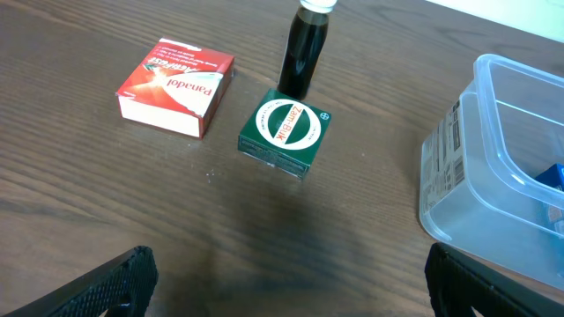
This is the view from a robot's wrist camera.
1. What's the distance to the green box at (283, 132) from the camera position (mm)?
236 millimetres from the camera.
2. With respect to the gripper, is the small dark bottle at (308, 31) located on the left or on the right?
That's right.
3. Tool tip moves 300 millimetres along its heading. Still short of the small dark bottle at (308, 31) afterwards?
no
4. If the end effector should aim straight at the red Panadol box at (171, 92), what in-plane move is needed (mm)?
Adjust 92 millimetres to the left and 19 millimetres up.
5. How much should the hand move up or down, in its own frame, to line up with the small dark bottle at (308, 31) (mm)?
63 millimetres up.
